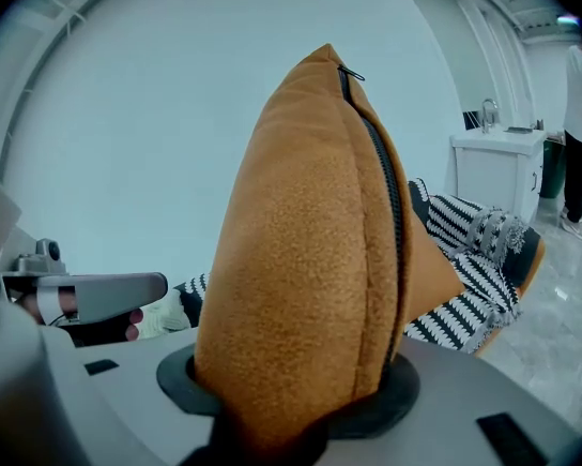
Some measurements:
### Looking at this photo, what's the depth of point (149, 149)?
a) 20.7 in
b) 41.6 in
a) 20.7 in

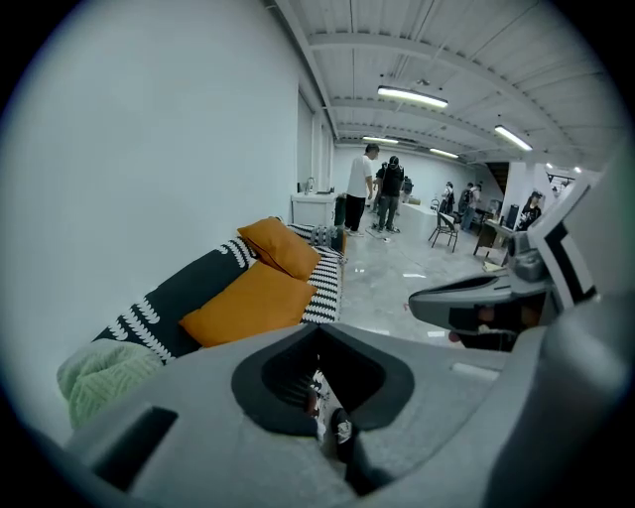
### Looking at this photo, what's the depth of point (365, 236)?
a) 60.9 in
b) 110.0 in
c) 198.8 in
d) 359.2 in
b) 110.0 in

